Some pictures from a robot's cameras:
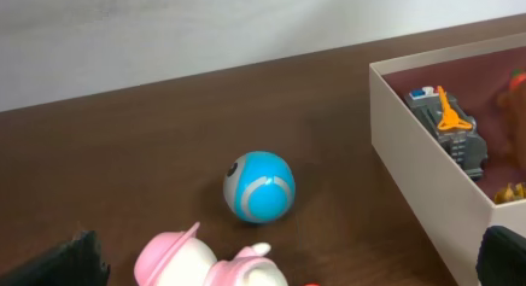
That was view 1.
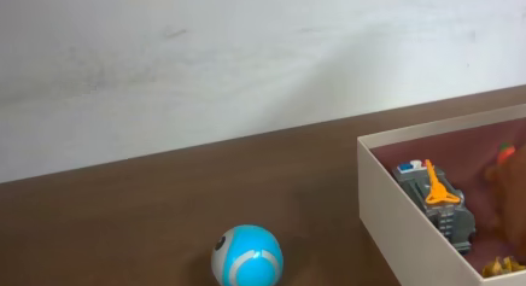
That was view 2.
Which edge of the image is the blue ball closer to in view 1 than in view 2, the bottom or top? top
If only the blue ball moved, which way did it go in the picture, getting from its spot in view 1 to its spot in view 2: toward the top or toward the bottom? toward the bottom
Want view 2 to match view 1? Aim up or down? down
